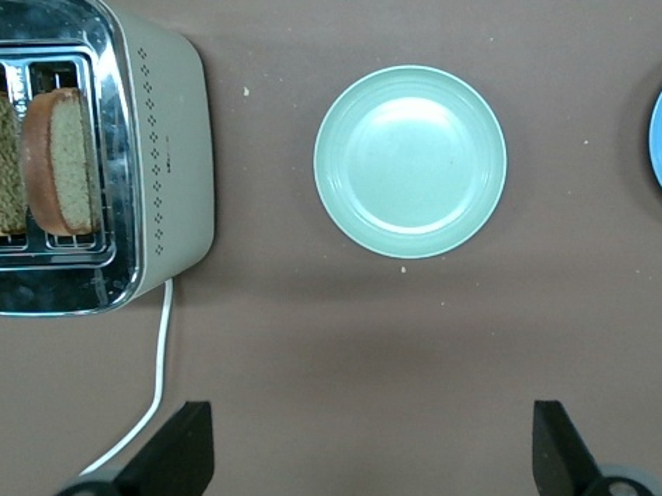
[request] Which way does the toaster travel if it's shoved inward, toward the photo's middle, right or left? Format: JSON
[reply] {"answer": "right"}
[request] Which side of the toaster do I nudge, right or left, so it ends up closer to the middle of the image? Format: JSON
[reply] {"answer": "left"}
